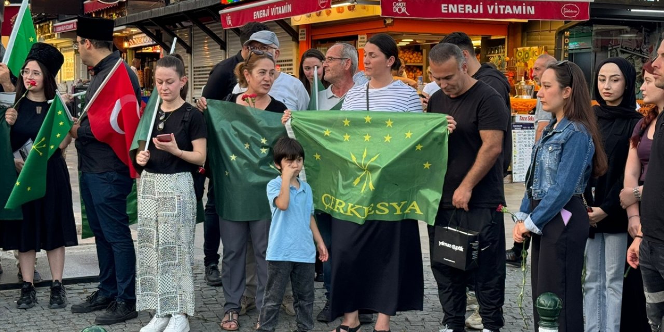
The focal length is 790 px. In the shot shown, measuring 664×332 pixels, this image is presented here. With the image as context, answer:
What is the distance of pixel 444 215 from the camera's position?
509 centimetres

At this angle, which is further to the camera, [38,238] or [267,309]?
[38,238]

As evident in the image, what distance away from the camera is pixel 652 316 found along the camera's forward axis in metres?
3.81

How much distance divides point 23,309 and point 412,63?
36.4 ft

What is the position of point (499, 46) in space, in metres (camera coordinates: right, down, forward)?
(3.31, -2.35, 15.59)

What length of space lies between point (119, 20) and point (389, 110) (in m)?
18.2

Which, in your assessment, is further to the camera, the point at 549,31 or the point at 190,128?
the point at 549,31

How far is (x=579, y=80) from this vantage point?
173 inches

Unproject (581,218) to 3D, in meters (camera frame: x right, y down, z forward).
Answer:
(1.39, 0.29, 4.39)

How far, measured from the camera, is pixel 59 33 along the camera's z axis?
87.1ft

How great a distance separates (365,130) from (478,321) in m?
1.63

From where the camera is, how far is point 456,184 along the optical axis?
5012 millimetres

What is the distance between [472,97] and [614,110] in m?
0.85

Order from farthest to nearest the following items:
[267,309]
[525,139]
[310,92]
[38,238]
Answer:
[525,139]
[310,92]
[38,238]
[267,309]

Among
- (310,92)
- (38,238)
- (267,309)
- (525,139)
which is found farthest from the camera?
(525,139)

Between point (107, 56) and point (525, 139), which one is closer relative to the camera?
point (107, 56)

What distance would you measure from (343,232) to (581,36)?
11795 mm

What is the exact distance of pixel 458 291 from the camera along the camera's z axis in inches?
200

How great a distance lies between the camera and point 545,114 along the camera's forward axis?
8.35 metres

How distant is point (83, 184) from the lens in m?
5.80

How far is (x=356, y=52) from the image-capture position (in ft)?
21.0

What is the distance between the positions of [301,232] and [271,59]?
1.32 m

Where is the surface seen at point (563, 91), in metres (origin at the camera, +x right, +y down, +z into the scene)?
(1.29, -0.42, 4.40)
